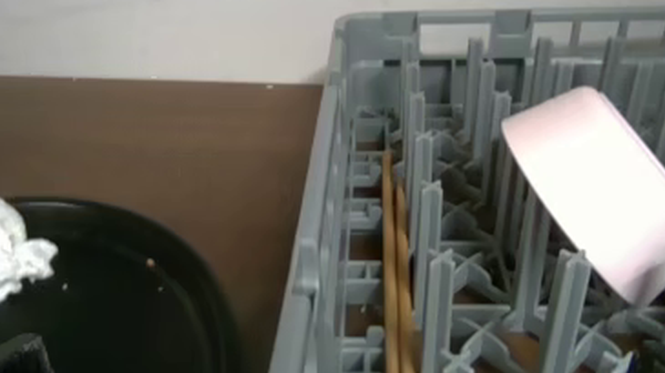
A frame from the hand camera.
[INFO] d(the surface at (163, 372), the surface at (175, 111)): 13.5 in
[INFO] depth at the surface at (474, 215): 15.6 in
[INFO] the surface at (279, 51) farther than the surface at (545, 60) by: 4.8 in
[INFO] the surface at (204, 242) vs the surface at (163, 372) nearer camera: The surface at (163, 372)
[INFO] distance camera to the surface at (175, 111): 23.6 in
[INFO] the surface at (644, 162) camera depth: 10.9 in
